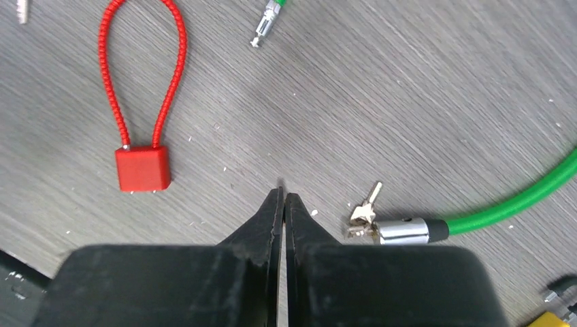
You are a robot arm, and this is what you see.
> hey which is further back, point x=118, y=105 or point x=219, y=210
Point x=219, y=210.
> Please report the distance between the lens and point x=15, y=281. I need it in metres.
0.248 m.
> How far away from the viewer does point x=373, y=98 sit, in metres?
0.222 m.
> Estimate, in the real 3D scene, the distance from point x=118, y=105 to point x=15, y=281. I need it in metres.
0.185 m.
